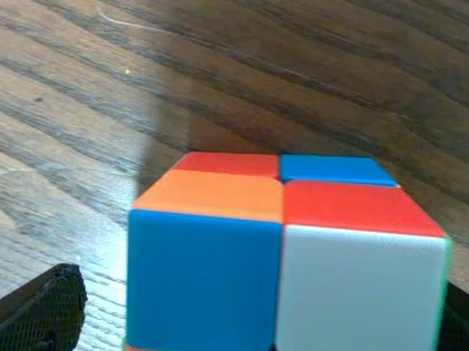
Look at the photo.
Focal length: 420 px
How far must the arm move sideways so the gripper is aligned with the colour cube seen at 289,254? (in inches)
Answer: Right by 0.4 in.
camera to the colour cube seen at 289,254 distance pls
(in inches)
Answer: Around 2.6 in.
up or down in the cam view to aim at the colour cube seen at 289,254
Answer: Up.
